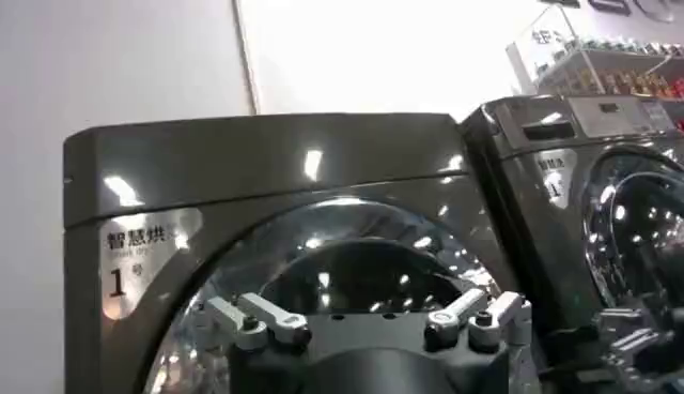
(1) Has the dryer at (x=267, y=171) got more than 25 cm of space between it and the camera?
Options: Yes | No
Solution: Yes
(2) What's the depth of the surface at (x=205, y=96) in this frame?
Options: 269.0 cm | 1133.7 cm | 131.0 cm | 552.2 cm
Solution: 131.0 cm
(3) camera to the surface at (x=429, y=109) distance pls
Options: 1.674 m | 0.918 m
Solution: 1.674 m
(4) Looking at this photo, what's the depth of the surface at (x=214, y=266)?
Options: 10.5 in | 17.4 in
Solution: 17.4 in
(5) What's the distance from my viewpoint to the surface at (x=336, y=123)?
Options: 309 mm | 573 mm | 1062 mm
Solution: 573 mm
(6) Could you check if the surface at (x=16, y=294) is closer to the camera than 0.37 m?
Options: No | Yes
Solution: No
